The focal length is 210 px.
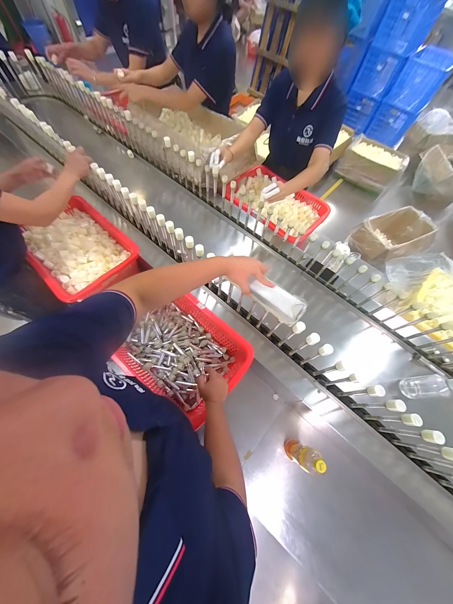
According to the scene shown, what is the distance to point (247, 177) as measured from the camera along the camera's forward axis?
3.739ft

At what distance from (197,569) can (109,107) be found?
5.214 feet

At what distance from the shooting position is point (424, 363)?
2.406 ft

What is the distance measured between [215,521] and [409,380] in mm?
771

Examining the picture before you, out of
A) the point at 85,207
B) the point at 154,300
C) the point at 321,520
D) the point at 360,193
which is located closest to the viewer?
the point at 154,300

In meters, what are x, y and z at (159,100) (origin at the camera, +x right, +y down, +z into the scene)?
(-0.330, -0.994, 1.017)

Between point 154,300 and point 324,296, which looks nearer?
point 154,300

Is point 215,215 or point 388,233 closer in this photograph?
point 215,215

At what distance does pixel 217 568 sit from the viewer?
22.5cm

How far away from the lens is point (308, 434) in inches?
30.83

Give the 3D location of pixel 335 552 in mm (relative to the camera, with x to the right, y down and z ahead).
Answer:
(335, 765, 632)

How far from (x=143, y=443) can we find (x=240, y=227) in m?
0.913

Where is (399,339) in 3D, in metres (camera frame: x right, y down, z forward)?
(0.651, 0.139, 0.776)

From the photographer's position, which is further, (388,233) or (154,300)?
(388,233)

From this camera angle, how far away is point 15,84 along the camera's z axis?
3.975 ft

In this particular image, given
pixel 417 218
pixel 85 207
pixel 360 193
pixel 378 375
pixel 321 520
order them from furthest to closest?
1. pixel 360 193
2. pixel 417 218
3. pixel 85 207
4. pixel 378 375
5. pixel 321 520

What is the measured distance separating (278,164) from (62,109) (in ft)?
4.382

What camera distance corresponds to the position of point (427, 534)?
0.658 meters

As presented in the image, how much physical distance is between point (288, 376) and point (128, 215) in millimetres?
959

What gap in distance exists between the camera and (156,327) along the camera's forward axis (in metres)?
0.850

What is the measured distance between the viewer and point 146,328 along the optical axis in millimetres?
835

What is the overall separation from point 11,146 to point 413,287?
7.313ft

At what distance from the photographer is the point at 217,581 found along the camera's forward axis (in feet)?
0.708
